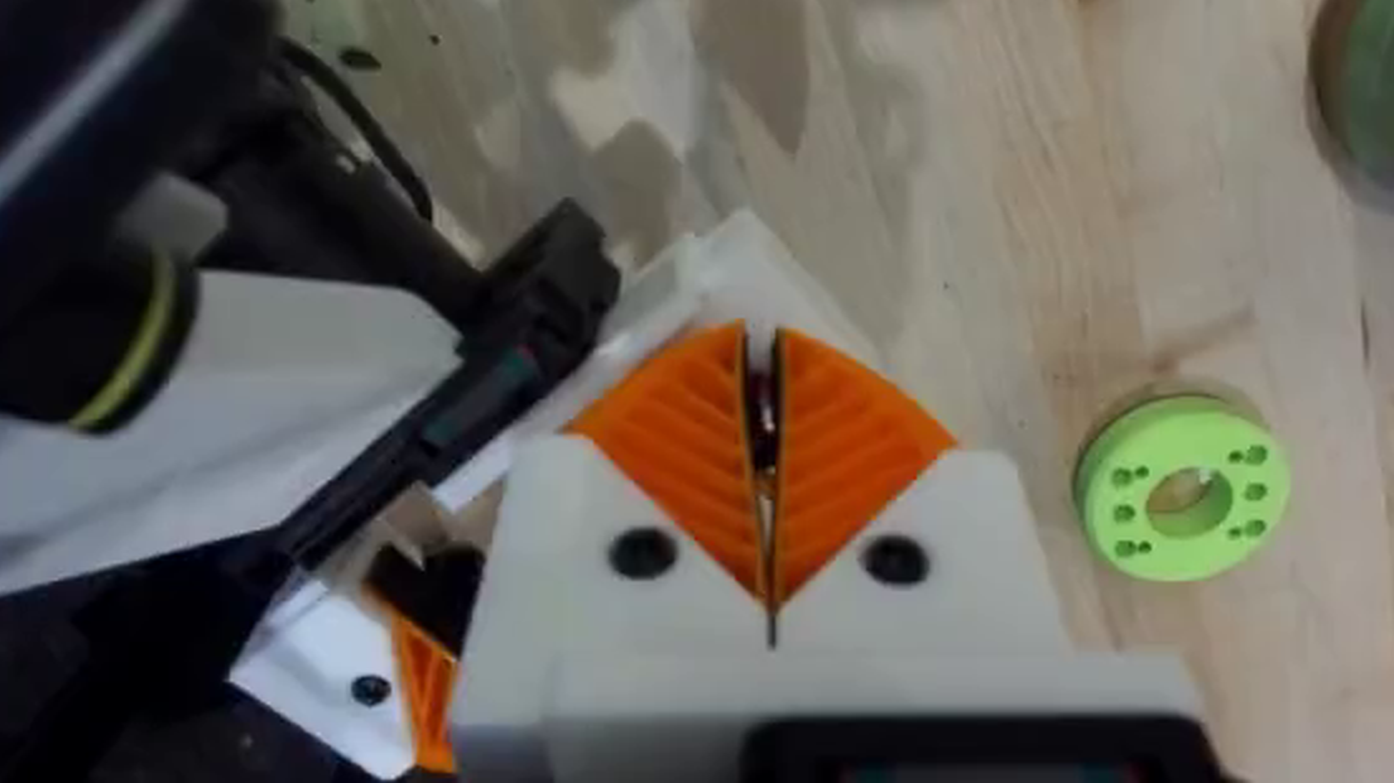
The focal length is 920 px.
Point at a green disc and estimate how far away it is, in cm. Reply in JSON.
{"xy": [1180, 468], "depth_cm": 39.8}
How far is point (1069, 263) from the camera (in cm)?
38.5
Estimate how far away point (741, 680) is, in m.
0.097
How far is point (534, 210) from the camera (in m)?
0.374
